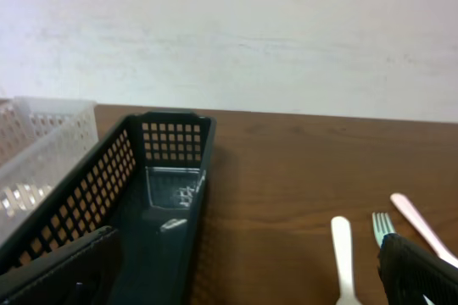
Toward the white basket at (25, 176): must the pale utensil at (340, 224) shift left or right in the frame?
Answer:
left
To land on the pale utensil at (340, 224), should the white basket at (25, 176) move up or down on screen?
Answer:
down
